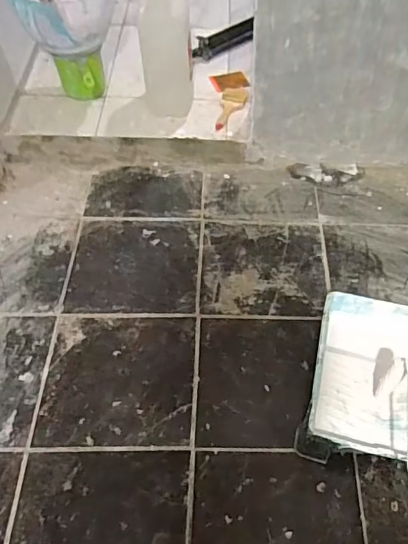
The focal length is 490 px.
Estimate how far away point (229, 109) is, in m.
1.352
